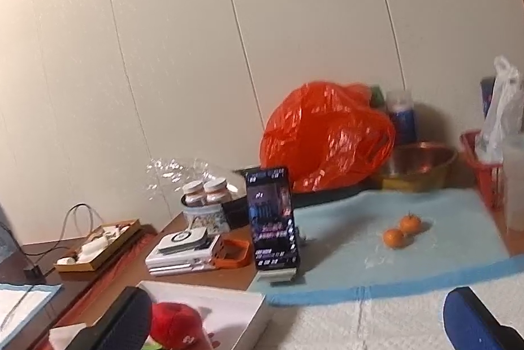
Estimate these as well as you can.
**Tell me if the orange plastic bag would slide into a 20 cm opening without touching the sides. (Y/N)**
N

**What is the true 3D distance from the red soft toy at [177, 327] to the orange plastic bag at [324, 132]? Roughly is fine.**
Estimated: 47 cm.

**From where the camera stands, is the orange plastic bag or the red soft toy closer?**
The red soft toy is nearer.

